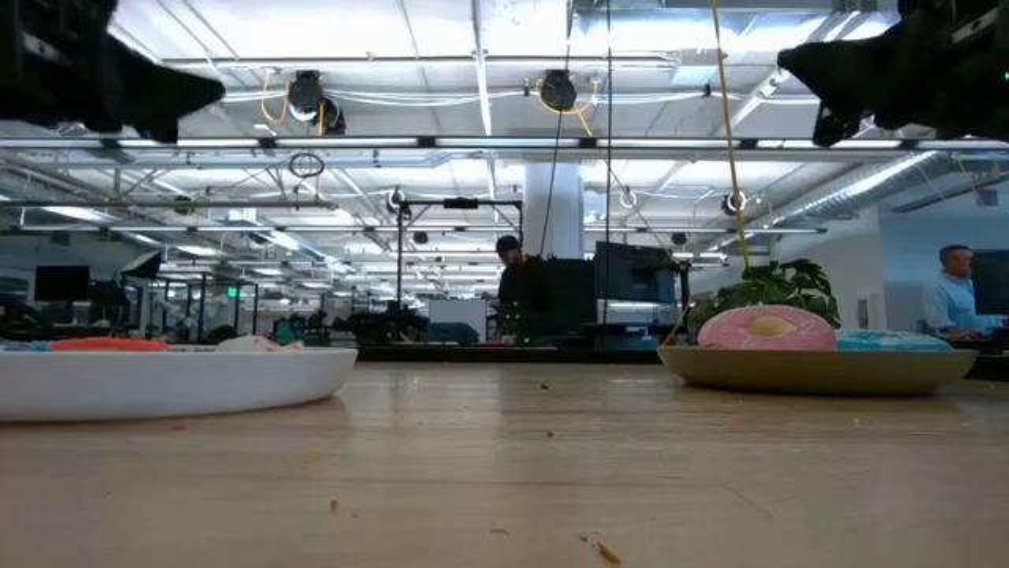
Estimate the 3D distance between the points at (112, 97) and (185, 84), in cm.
4.6
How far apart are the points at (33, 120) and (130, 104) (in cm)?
8.6
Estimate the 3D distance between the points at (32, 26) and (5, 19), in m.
0.07
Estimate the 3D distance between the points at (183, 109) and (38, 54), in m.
0.09
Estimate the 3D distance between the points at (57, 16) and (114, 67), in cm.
4.8
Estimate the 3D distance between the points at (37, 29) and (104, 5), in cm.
6.3
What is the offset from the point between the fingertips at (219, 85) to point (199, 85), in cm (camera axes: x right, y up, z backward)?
-1.0, -0.3, 0.9
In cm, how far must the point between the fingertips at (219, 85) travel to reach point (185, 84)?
2.2
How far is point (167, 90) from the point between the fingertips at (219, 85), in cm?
3.4
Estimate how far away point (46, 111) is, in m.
0.36
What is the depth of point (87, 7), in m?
0.38
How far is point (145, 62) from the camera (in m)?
0.36
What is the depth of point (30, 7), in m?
0.31
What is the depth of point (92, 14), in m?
0.38
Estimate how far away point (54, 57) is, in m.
0.33
